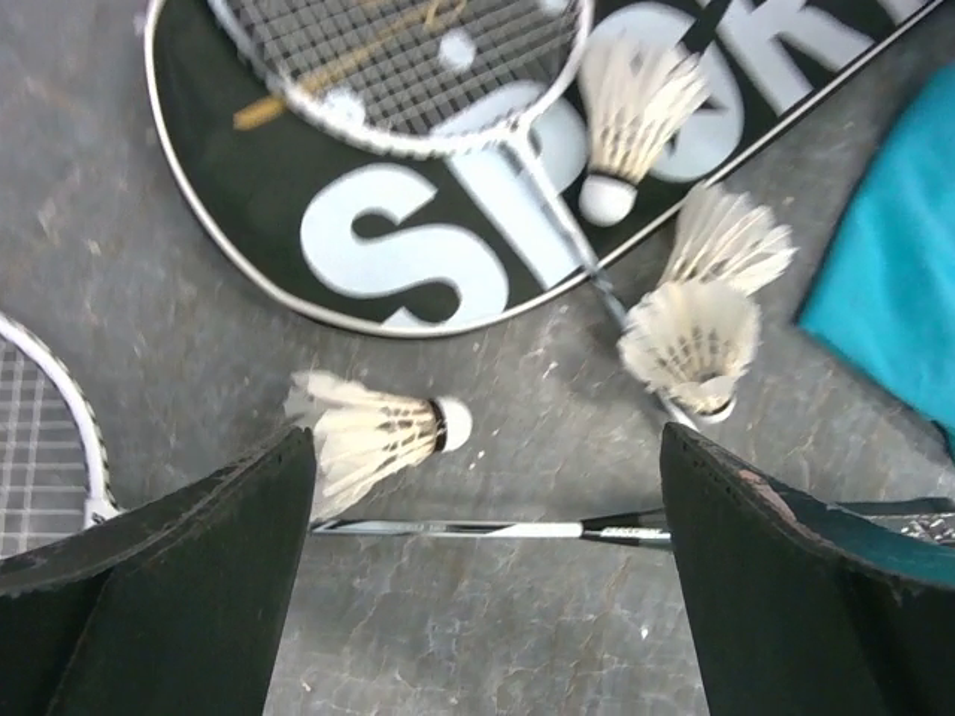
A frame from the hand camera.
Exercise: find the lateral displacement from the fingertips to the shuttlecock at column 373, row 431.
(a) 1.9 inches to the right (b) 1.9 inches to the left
(b) 1.9 inches to the left

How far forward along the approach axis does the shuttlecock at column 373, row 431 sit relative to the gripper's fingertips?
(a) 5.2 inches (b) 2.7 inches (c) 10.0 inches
(b) 2.7 inches

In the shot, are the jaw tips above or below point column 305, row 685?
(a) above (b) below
(a) above

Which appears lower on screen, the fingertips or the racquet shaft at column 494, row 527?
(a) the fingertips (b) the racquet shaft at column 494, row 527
(b) the racquet shaft at column 494, row 527

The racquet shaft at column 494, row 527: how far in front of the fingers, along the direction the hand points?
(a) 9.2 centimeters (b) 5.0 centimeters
(b) 5.0 centimeters

